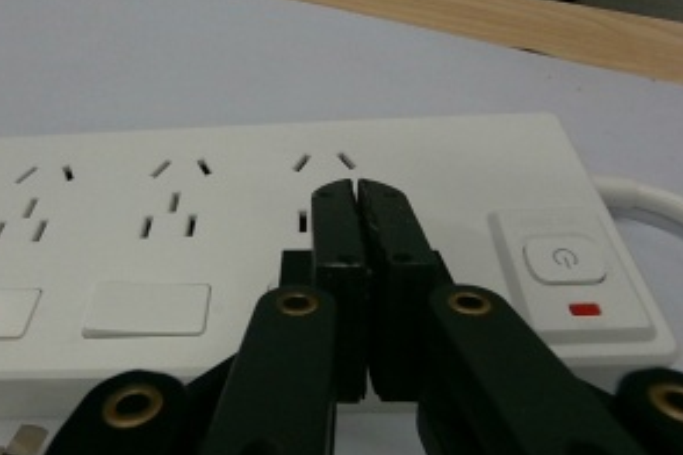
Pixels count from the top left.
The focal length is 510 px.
Tap the white power strip on its right side, camera view. Does the white power strip end up closer or farther, relative to the power button located at column 563, row 256?
Farther.
Does dragging the white power strip leftward take it away from the middle of the image?
Yes.
